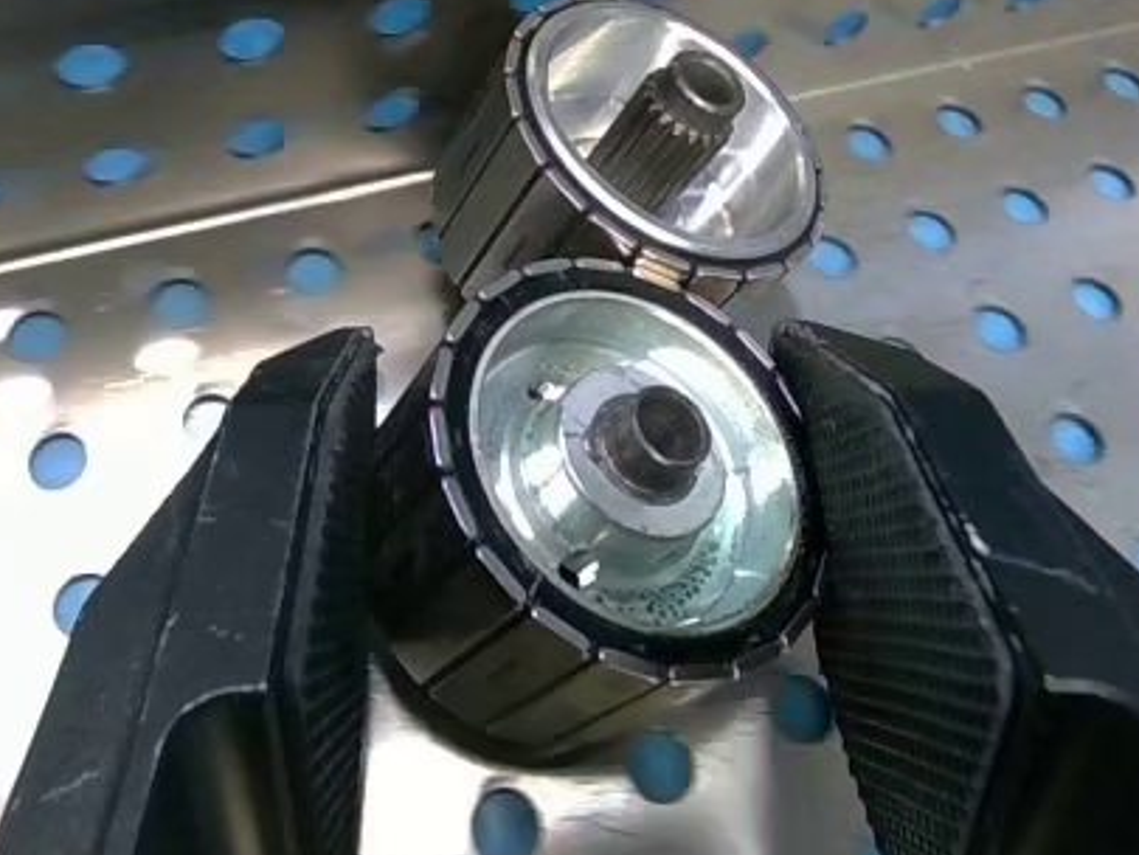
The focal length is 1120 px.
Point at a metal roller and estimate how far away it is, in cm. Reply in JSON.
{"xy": [597, 549], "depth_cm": 8.2}
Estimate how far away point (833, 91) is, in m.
0.148
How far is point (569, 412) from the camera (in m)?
0.086
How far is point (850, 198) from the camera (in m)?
0.139
